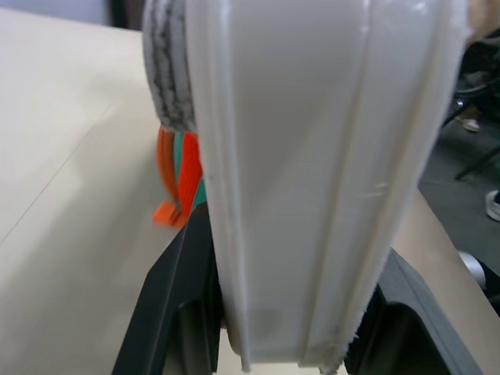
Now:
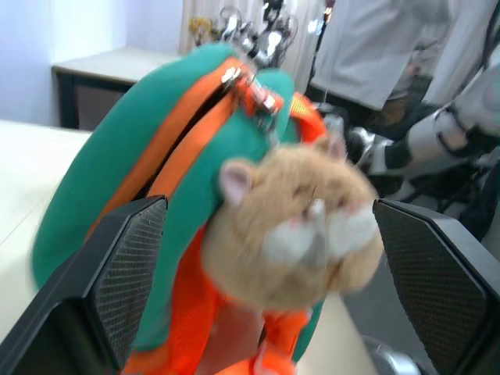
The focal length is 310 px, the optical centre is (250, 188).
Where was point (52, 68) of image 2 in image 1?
out of view
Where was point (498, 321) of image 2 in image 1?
on the gripper
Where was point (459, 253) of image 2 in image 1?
on the gripper
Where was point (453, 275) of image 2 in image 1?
on the gripper
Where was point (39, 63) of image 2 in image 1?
out of view
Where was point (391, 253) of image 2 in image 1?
on the gripper
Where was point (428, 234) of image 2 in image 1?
on the gripper
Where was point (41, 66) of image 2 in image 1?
out of view
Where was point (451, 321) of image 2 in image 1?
on the gripper
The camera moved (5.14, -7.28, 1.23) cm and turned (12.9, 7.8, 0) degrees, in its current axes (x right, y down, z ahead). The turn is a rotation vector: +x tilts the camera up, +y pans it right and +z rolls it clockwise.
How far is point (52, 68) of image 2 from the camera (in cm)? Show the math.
Same point in image 1: out of view, so can't triangulate
Depth by eye ~ 89.0 cm
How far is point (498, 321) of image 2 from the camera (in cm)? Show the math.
Same point in image 1: it moves with the camera, so can't triangulate
Depth by eye ~ 5.7 cm
